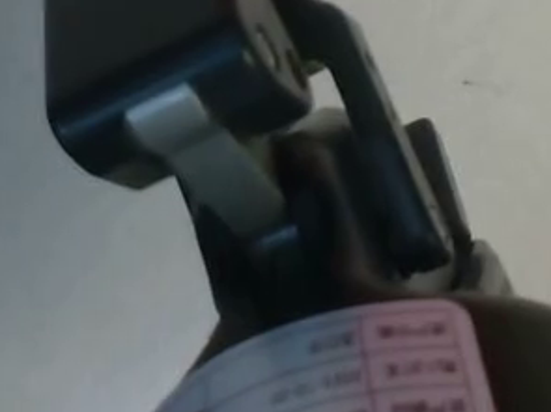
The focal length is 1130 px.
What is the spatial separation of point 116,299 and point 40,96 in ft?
0.430

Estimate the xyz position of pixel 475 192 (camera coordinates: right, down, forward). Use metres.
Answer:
(0.088, -0.006, 0.515)

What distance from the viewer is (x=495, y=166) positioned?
0.504 m

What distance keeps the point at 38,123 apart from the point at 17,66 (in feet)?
0.101

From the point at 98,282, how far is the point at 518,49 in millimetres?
216

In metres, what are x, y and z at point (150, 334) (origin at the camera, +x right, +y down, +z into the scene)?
(-0.062, 0.064, 0.561)

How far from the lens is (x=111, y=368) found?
1.889 ft

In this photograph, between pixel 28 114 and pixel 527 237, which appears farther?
pixel 527 237

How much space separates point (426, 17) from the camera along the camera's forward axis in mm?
440

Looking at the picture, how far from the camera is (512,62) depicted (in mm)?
462

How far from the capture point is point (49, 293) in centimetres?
53.0

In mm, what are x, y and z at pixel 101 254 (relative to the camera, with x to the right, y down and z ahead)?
(-79, 22, 515)

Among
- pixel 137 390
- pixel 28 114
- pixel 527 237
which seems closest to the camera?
pixel 28 114

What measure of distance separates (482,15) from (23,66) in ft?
0.584

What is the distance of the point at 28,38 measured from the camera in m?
0.422

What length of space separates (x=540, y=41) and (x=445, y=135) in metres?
0.056

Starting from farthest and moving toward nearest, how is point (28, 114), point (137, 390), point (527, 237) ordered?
1. point (137, 390)
2. point (527, 237)
3. point (28, 114)

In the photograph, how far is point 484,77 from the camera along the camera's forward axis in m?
0.466

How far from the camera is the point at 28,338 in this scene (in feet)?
1.810

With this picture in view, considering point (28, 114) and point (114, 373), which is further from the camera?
point (114, 373)

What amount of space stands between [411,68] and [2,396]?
27.8 centimetres

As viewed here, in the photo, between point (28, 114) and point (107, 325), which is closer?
point (28, 114)

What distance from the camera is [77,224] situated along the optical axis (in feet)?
1.637
